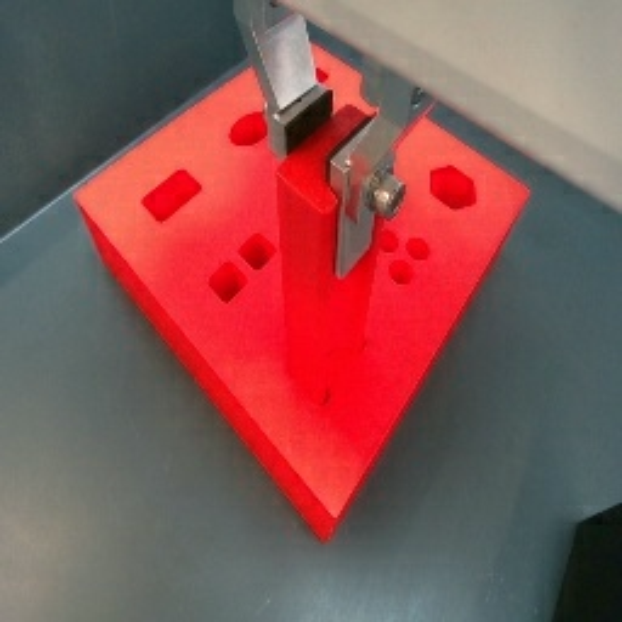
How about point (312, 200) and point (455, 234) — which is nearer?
point (312, 200)

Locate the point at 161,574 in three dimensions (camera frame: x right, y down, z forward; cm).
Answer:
(-7.6, 10.6, 20.1)

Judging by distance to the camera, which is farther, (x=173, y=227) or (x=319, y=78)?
(x=319, y=78)

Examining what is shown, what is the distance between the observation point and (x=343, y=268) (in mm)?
139

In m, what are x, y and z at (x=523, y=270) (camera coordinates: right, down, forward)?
(0.179, -0.024, 0.306)

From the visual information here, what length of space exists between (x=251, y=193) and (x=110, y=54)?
173 millimetres

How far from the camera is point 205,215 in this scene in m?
0.247

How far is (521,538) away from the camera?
21.8cm

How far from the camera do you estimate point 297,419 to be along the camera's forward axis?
19.0cm

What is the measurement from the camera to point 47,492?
8.51 inches

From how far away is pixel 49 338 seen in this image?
259 mm

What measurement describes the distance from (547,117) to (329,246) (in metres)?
0.075

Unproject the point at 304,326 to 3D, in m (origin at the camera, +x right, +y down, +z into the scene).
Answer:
(0.000, 0.005, 0.164)

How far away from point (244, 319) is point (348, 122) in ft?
0.355

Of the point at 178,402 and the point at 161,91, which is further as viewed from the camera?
the point at 161,91

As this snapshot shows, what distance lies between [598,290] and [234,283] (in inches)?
11.30

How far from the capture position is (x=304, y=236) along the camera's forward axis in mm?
131

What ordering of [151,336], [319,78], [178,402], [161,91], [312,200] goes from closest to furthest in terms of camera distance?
[312,200] → [178,402] → [151,336] → [319,78] → [161,91]

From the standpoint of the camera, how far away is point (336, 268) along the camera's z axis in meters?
0.139

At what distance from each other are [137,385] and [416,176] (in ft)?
0.727

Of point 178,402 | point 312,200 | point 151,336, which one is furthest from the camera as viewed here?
point 151,336

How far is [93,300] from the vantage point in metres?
0.275
